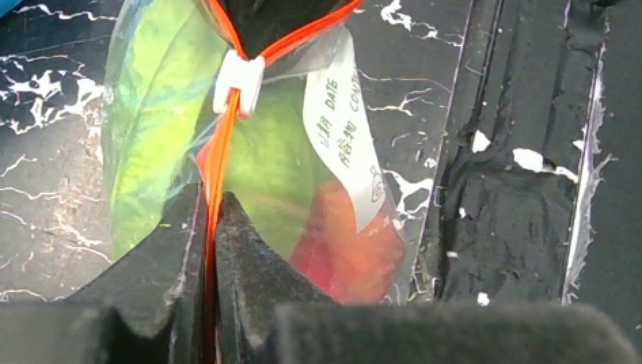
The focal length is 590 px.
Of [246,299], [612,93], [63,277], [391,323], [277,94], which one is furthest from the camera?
[612,93]

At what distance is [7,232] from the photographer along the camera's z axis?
363 mm

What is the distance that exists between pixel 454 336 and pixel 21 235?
1.267 ft

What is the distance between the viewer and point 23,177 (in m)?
0.373

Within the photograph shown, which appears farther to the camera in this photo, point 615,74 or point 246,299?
point 615,74

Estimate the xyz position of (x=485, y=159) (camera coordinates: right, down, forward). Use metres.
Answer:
(0.097, -0.015, 0.378)

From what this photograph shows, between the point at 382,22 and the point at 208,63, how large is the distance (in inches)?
9.93

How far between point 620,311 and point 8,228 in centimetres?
36.5

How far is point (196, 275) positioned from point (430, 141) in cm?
29.9

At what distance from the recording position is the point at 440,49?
397 millimetres

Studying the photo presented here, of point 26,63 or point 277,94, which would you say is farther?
point 26,63

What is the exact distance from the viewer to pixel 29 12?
1.344 feet

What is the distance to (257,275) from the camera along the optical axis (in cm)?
9.3

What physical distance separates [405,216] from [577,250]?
0.094 meters

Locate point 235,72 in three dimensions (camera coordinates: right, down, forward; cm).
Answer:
(-2.3, -2.9, 15.5)

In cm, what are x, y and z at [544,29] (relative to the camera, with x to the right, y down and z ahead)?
(14.3, -10.0, 40.2)

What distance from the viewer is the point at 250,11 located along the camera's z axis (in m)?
0.182

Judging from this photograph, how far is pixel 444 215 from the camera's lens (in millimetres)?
369

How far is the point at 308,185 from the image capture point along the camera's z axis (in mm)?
179

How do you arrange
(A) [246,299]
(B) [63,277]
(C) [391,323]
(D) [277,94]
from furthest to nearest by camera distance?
(B) [63,277] > (D) [277,94] > (A) [246,299] > (C) [391,323]

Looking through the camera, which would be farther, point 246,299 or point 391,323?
point 246,299

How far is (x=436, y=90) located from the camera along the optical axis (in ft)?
1.278

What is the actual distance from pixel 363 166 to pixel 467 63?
228 millimetres
